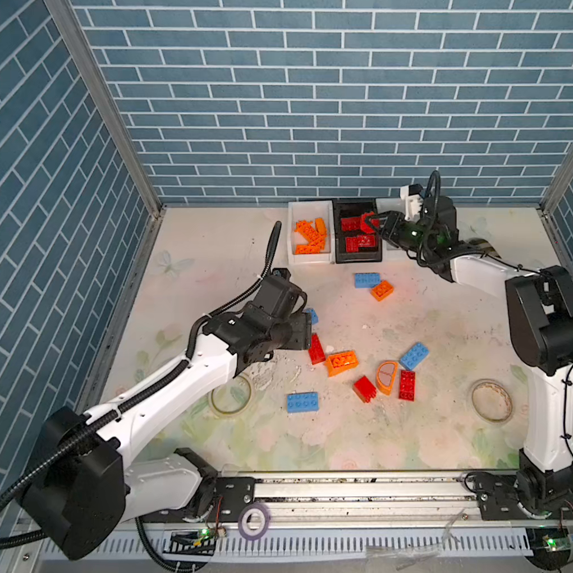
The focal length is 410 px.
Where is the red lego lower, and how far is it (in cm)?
(365, 389), 86.7 cm
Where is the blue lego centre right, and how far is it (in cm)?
(417, 354), 92.5 cm
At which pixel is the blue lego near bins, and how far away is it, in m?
(369, 279), 1.047 m
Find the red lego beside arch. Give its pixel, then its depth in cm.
(407, 389), 87.0 cm
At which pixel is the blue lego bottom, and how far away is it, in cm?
(307, 402), 85.3 cm
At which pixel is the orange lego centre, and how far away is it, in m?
(336, 363), 0.895 m
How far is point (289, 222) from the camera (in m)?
1.099
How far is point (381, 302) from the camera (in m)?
1.023
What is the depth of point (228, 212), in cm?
122.0
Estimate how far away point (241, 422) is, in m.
0.843
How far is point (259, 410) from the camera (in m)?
0.860
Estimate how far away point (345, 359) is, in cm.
91.0
